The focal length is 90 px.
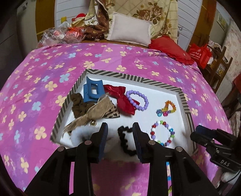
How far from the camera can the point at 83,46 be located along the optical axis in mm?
471

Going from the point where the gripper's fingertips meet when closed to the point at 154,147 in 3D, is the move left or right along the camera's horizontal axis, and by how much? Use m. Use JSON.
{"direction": "right", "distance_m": 0.029}

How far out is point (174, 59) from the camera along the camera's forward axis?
1.818ft

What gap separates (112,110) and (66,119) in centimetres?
11.1

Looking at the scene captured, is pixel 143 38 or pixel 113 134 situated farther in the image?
pixel 143 38

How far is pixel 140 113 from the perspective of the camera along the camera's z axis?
232 millimetres

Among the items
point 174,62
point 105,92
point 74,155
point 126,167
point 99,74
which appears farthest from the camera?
point 174,62

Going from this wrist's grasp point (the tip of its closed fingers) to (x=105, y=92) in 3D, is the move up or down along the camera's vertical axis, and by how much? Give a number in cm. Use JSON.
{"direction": "up", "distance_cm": 5.9}

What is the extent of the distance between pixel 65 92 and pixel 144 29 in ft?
2.913

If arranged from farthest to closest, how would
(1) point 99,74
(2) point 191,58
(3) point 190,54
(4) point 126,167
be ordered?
(3) point 190,54
(2) point 191,58
(1) point 99,74
(4) point 126,167

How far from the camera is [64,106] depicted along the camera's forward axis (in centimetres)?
17.7

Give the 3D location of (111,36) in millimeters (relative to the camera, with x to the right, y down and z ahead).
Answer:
(-81, -563, 661)

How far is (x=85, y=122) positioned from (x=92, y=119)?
1.7cm

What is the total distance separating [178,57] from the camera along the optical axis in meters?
0.554

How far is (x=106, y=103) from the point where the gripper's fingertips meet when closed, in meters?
0.066

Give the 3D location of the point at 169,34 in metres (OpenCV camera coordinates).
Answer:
(0.527, -0.721, 0.698)

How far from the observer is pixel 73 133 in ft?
0.416

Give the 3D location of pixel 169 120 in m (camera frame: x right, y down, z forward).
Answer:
(0.138, 0.054, 0.230)

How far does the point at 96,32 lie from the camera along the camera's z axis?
59.5 centimetres

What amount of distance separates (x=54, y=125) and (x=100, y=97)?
11.3 centimetres

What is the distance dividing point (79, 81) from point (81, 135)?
6.08 inches

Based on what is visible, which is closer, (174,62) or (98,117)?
(98,117)

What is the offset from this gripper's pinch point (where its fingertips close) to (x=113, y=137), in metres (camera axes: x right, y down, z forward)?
(-0.015, 0.040, 0.054)

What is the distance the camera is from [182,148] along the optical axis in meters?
0.061

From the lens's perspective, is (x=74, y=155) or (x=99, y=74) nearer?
(x=74, y=155)

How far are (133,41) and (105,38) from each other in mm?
254

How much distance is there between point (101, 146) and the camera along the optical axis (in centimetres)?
8.1
